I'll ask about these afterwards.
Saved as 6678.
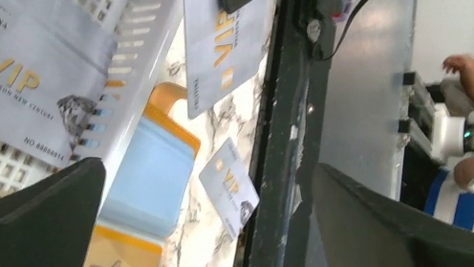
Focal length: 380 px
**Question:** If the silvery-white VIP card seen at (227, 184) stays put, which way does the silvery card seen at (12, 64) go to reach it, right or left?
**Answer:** Right

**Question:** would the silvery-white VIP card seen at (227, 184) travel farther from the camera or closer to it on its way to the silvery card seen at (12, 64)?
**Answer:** Closer

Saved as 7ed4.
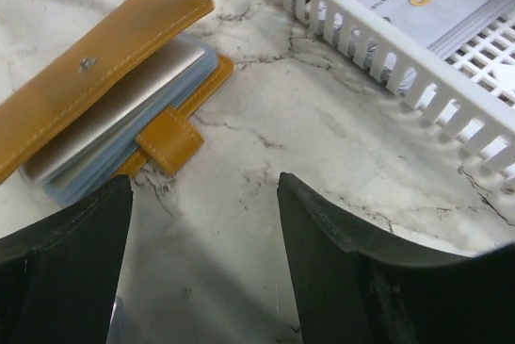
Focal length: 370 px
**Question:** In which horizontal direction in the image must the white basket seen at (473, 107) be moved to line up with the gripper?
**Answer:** Left

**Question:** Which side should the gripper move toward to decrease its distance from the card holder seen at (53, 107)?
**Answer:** Left

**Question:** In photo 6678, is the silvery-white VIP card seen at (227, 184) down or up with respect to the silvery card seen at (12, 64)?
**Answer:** Down

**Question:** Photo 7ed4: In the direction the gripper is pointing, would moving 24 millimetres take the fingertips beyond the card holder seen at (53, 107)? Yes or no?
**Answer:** Yes

